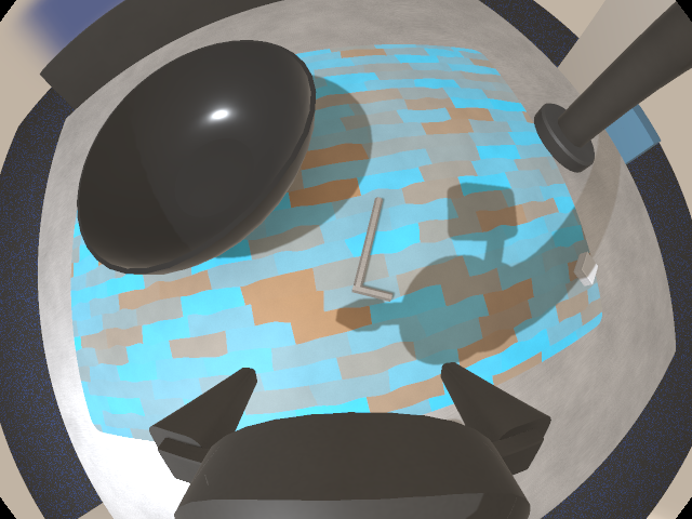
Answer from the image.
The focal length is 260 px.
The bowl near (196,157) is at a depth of 0.195 meters.
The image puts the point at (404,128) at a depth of 0.206 meters.
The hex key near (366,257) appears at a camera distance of 0.176 meters.
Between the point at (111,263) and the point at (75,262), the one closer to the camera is the point at (111,263).
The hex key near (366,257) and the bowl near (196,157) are 0.174 meters apart.
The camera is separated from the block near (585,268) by 0.169 meters.
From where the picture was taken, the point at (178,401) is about 0.155 meters away.
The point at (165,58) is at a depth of 0.243 meters.
